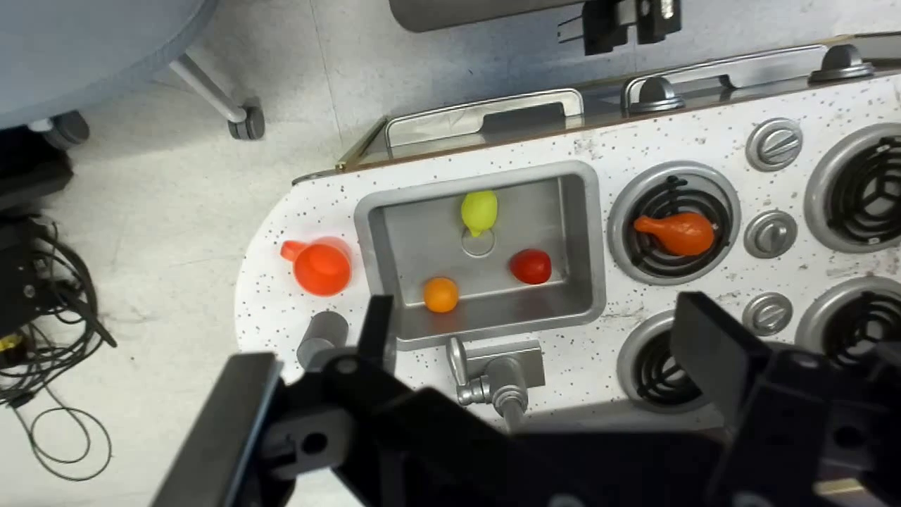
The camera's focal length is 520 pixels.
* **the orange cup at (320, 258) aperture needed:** 0.054 meters.
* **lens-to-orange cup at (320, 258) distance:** 0.495 meters.
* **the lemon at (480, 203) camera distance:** 0.558 meters.
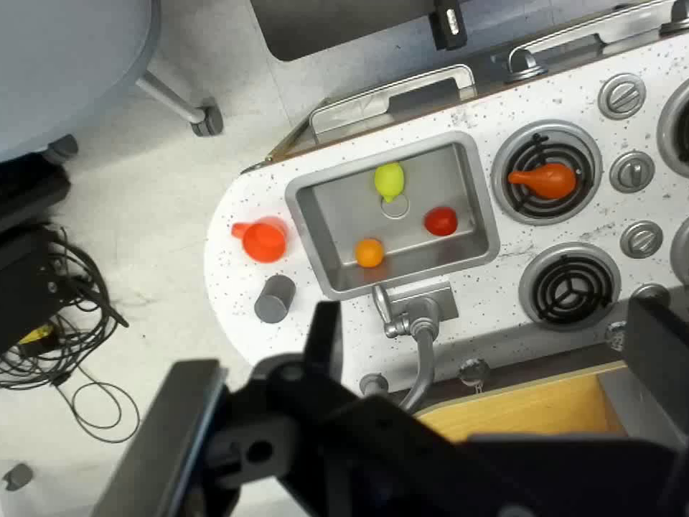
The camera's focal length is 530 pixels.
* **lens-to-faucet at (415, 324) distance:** 0.667 meters.
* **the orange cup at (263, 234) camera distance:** 0.652 meters.
